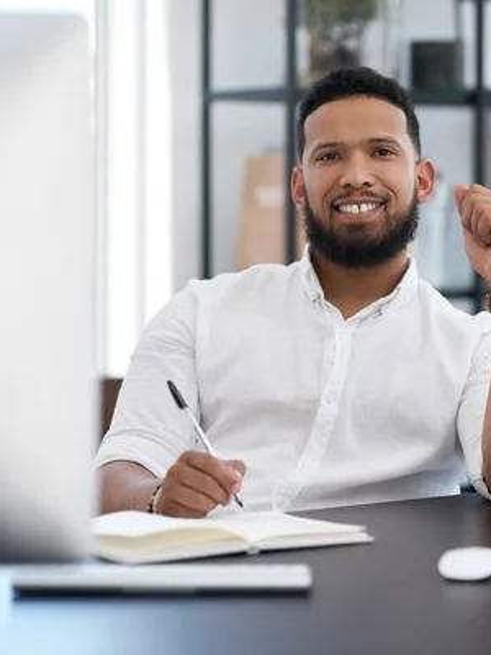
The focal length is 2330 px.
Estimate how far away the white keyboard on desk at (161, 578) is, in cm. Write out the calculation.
Edge pixels: (11, 580), (312, 578)
Actual size ≈ 27.9 cm
Size in the image = √((312 - 11)² + (580 - 578)²) = 301 px
Distance from the camera = focal length · actual size / size in the image = 2330 · 27.9 / 301 = 216.0 cm
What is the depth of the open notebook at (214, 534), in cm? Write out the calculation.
Edge pixels: (91, 537), (372, 537)
Actual size ≈ 27.8 cm
Size in the image = 372 - 91 = 281 px
Distance from the camera = focal length · actual size / size in the image = 2330 · 27.8 / 281 = 230.5 cm
